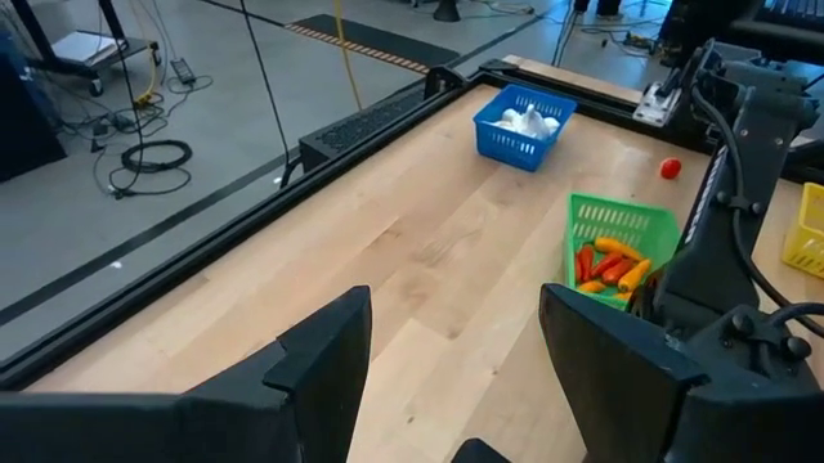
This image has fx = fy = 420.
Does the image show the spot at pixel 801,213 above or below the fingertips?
Above.

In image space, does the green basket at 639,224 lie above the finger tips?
Yes.

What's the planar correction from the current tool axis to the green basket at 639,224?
Right: 23.9 centimeters / down: 9.1 centimeters.

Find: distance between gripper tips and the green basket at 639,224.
Approx. 43.0 centimeters.

